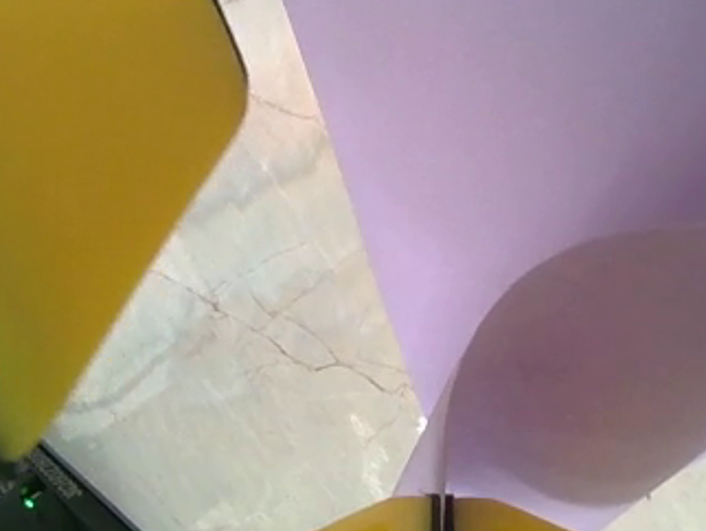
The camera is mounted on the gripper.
the paper @ <682, 20> depth from viewpoint (centimetres) = 8
the spot at <321, 343> depth from viewpoint (centimetres) = 16
the spot at <682, 211> depth from viewpoint (centimetres) = 9
the spot at <270, 139> depth from viewpoint (centimetres) = 14
